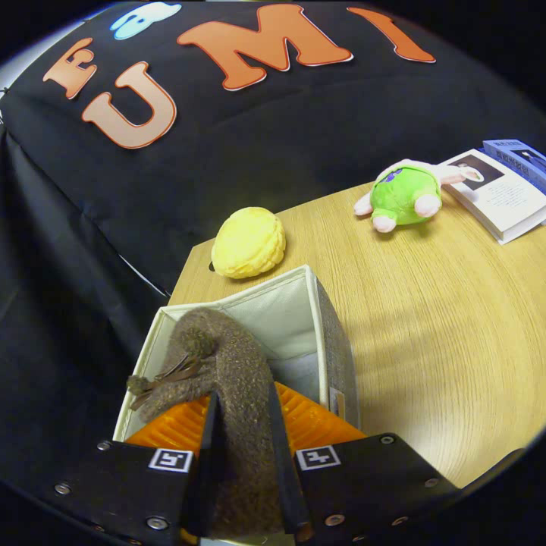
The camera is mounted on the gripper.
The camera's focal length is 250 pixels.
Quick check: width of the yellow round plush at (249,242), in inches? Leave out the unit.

5.5

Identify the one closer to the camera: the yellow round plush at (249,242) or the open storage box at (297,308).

open storage box

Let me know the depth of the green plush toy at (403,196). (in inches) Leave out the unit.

12.2

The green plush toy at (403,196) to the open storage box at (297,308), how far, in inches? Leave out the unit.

11.1

